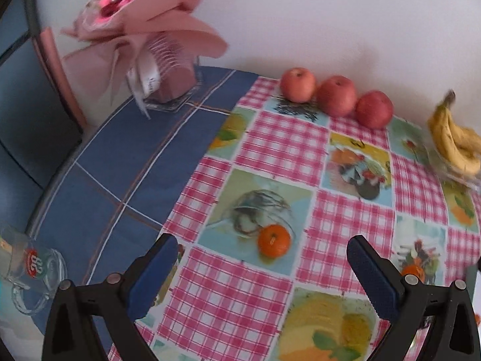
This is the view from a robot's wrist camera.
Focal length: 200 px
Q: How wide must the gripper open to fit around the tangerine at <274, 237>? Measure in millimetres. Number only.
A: 36
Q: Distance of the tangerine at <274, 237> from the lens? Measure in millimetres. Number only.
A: 207
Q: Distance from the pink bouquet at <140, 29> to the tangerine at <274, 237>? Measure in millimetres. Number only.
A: 297
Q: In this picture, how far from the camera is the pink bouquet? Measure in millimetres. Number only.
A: 170
